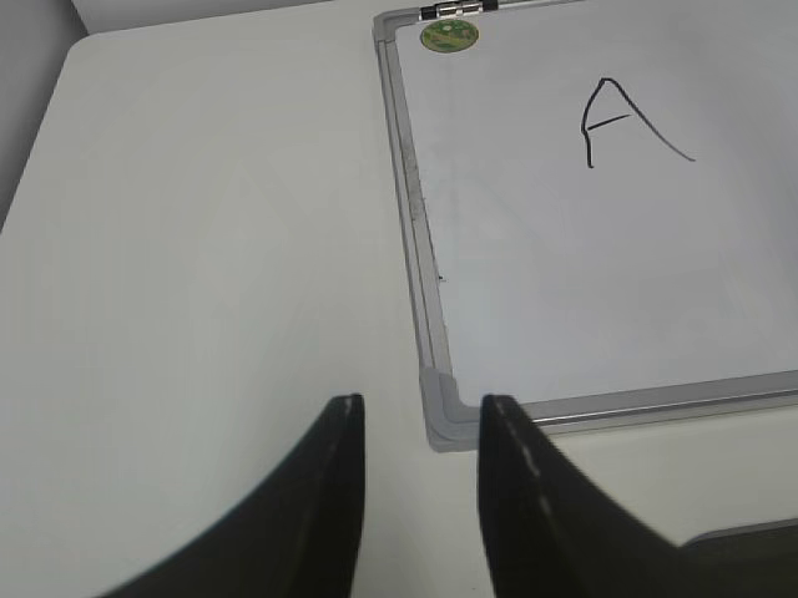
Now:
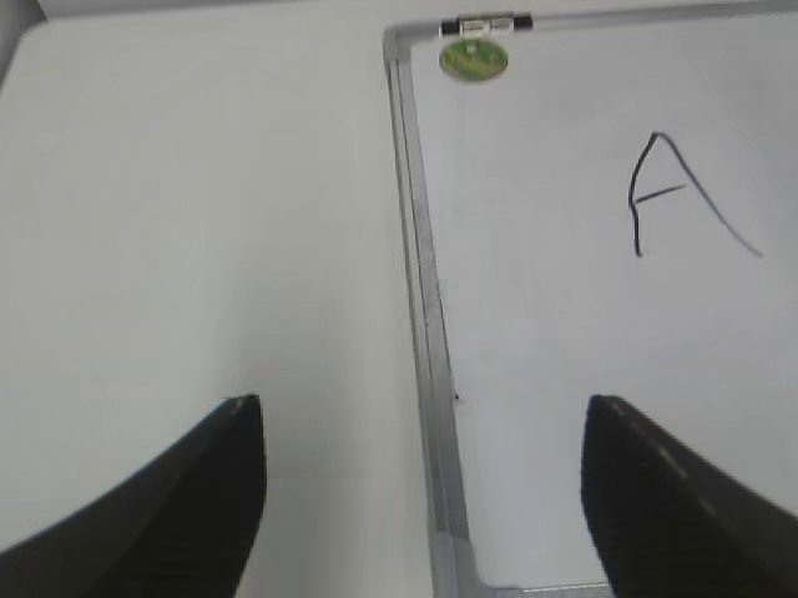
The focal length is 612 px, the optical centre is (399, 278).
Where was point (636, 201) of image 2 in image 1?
[588, 128]
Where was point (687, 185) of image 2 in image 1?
[631, 114]
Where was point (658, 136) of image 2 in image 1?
[607, 80]
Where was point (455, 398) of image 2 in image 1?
[439, 278]
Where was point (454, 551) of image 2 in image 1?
[440, 382]
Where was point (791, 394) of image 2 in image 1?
[720, 257]
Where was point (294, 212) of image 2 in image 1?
[302, 156]
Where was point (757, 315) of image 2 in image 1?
[690, 203]
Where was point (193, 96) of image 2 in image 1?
[215, 79]
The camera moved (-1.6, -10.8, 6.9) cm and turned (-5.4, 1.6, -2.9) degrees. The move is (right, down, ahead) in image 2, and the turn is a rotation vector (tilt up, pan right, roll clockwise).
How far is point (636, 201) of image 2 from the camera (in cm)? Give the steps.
Same point in image 1: (588, 128)
Lens distortion: small
With the camera's turn undone = (588, 128) rotated by (5.4, -1.6, 2.9) degrees = (583, 76)
Parallax in y = 76 - 201 = -125 px
Pixels from centre = 76 - 278 = -202 px
Depth = (focal length * move down - pixels from centre * move ahead) / parallax = (612 * (-10.8) - (-202) * 6.9) / (-125) = (-6609.6 - (-1393.8)) / (-125) = -5215.8 / (-125) = 41.7 cm
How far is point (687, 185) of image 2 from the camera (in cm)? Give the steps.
Same point in image 1: (631, 114)
Lens distortion: small
With the camera's turn undone = (631, 114) rotated by (5.4, -1.6, 2.9) degrees = (628, 64)
Parallax in y = 64 - 185 = -121 px
Pixels from centre = 64 - 278 = -214 px
Depth = (focal length * move down - pixels from centre * move ahead) / parallax = (612 * (-10.8) - (-214) * 6.9) / (-121) = (-6609.6 - (-1476.6)) / (-121) = -5133 / (-121) = 42.4 cm
